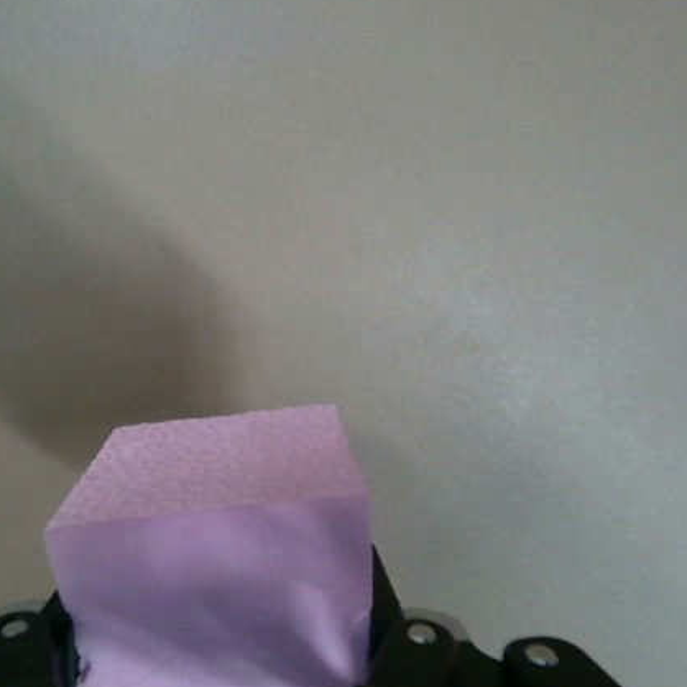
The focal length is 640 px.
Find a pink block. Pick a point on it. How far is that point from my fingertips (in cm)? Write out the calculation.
Where the fingertips would meet: pixel (234, 591), depth ≈ 16.4 cm
Pink block: pixel (209, 544), depth ≈ 11.3 cm
Forward = object depth - fingertip depth = 11.3 - 16.4 = -5.1 cm
Right of the fingertips ≈ -0.1 cm
Down from the fingertips ≈ -2.8 cm
Total distance = √(forward² + right² + down²) = √((-5.1)² + (-0.1)² + (-2.8)²) = 5.8 cm
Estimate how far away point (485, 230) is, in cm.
22.7
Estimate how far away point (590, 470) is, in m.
0.258
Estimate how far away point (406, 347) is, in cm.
23.7
